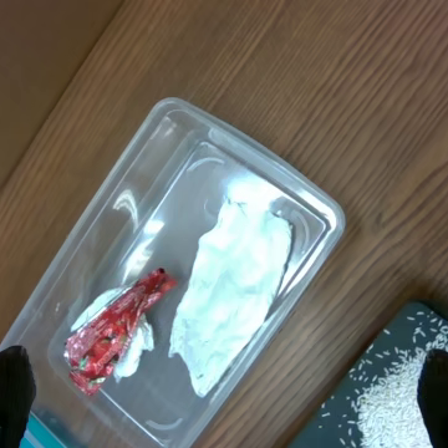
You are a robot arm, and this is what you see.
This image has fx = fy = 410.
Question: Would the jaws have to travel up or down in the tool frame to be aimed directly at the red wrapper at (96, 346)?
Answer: Down.

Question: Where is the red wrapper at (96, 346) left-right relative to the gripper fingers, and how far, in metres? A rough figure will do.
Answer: Left: 0.13 metres.

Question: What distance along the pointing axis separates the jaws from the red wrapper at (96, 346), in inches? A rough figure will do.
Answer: 9 inches.

